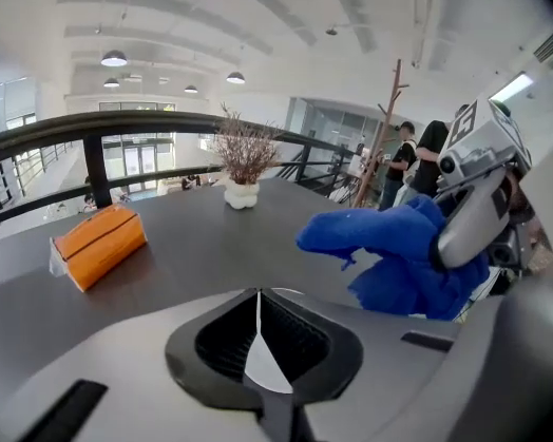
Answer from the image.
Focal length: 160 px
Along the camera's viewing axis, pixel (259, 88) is 4281 mm out.
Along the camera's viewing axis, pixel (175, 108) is 4849 mm out.
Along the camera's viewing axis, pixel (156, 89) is 3812 mm out.
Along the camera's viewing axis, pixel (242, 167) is 413 mm out.
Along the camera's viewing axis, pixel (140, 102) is 3747 mm out.
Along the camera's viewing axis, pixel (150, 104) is 4067 mm out.
